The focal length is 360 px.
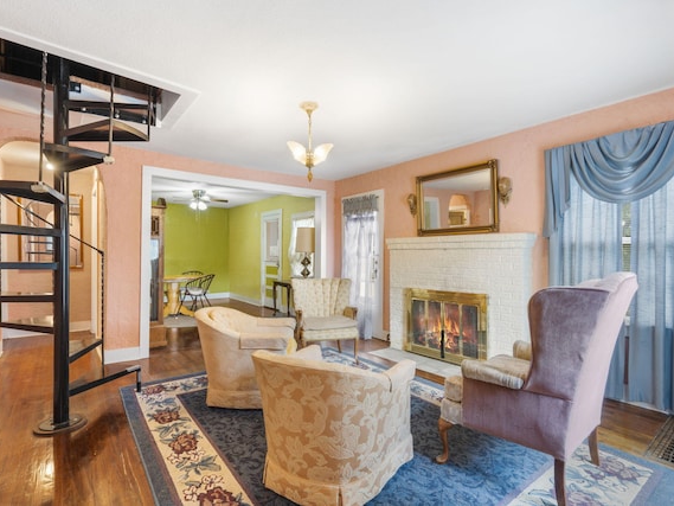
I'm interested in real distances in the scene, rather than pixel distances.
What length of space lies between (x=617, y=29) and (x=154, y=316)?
17.9 feet

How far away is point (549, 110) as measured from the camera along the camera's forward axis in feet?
10.2

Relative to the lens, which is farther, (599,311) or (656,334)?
(656,334)

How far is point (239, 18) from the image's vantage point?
1940 mm

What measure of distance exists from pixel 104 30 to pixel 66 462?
2.53 m

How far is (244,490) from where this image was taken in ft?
6.26

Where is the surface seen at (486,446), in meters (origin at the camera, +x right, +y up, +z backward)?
(0.97, -1.26, -2.32)

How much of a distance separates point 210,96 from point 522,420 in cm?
307

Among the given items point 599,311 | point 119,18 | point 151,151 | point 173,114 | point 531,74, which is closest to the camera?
point 599,311

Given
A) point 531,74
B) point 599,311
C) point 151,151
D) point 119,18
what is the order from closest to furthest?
point 599,311 < point 119,18 < point 531,74 < point 151,151

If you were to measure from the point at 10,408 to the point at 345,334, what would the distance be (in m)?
2.96

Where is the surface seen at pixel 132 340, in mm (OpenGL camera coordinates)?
(-2398, -1029, -4269)

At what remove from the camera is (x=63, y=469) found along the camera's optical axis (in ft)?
6.91

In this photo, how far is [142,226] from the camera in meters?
4.32

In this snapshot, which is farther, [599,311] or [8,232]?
[8,232]

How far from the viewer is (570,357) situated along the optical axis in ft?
5.50

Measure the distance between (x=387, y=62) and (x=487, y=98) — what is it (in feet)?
3.35

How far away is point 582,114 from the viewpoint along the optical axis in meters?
3.15

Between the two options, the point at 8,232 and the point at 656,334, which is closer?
the point at 8,232

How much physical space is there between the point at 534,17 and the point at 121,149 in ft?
13.8

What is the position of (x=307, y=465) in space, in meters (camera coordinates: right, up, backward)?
(-0.14, -1.00, -1.71)

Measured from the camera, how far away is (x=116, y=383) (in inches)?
136

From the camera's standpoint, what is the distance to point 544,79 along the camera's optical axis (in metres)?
2.58
